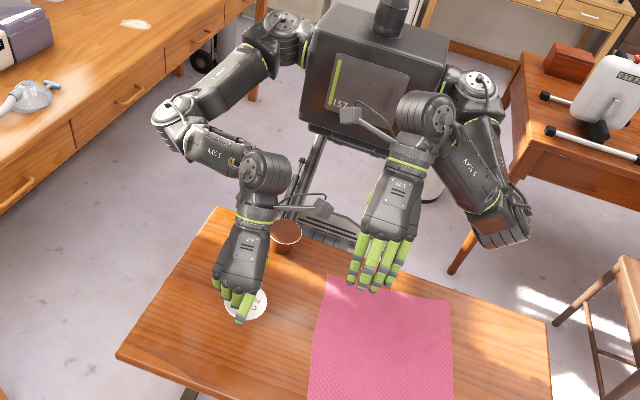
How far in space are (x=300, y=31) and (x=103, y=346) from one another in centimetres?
118.1

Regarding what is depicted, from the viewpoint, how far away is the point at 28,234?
1.715 meters

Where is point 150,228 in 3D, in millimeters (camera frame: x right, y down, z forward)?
(-689, 116, 1841)

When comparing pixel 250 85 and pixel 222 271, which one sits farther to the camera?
pixel 250 85

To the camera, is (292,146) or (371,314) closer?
(371,314)

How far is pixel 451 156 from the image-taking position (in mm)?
651

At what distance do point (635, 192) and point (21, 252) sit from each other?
6.997ft

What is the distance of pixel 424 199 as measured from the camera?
2.240 meters

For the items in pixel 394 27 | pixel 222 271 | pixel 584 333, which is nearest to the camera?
pixel 222 271

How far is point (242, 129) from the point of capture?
240.7 cm

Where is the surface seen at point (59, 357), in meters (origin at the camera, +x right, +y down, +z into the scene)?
(-0.819, 0.495, 1.425)

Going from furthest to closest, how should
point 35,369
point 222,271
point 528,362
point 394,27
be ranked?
point 35,369 > point 394,27 > point 528,362 > point 222,271

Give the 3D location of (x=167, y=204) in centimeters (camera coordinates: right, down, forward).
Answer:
(-65.5, 1.9, 194.6)

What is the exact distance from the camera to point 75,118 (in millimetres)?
1150

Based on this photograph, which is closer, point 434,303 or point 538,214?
point 434,303

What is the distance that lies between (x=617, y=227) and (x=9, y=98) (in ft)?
8.891

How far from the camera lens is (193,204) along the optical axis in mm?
1974

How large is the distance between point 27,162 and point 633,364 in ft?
6.383

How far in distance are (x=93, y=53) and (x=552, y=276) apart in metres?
2.033

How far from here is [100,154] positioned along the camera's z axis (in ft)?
6.826

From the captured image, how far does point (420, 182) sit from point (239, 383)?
0.436 m

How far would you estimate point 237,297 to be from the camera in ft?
2.257

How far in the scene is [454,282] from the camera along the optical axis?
76.43 inches
